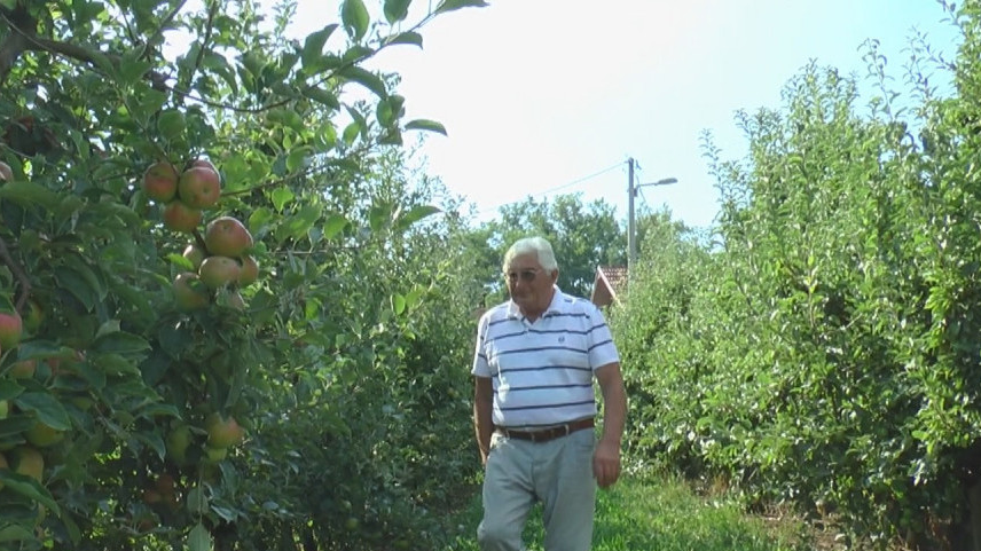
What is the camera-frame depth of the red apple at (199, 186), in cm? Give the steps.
Edges: (199, 164), (199, 209)
Actual size parallel to the image plane ≈ 8.7 cm
Size in pixels = 209 − 164 = 45 px
Focal length ≈ 1110 px
Depth = focal length × actual size / size in pixels = 1110 × 8.7 / 45 = 214.6 cm
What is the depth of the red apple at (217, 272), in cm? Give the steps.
Edges: (198, 272), (240, 272)
Actual size parallel to the image plane ≈ 8.4 cm
Size in pixels = 240 − 198 = 42 px
Depth = focal length × actual size / size in pixels = 1110 × 8.4 / 42 = 222.0 cm
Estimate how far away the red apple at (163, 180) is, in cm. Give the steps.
Edges: (161, 161), (161, 203)
Actual size parallel to the image plane ≈ 8.2 cm
Size in pixels = 203 − 161 = 42 px
Depth = focal length × actual size / size in pixels = 1110 × 8.2 / 42 = 216.7 cm
